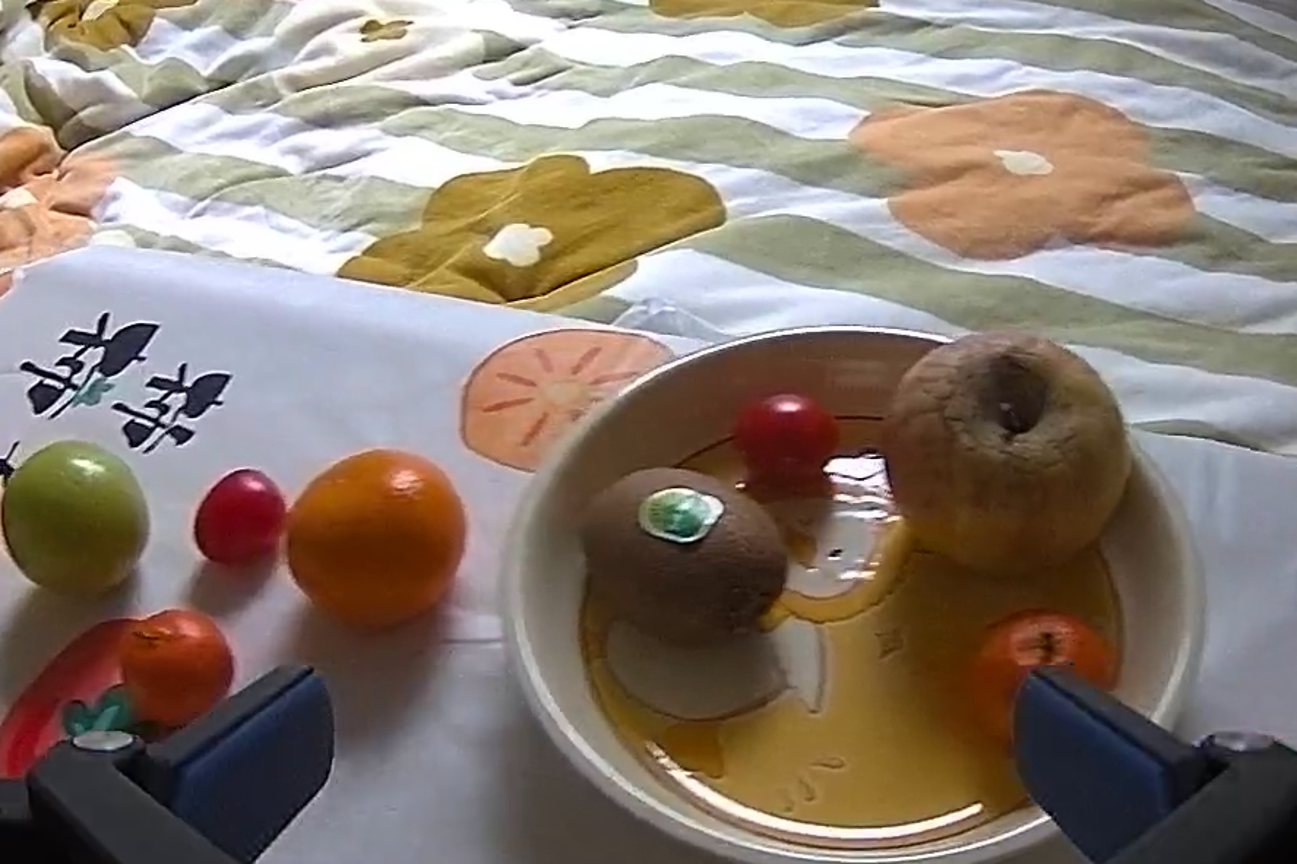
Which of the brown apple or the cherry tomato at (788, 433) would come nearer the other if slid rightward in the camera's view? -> the cherry tomato
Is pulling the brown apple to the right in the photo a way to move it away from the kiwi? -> yes
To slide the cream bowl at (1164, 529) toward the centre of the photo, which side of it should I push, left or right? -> right
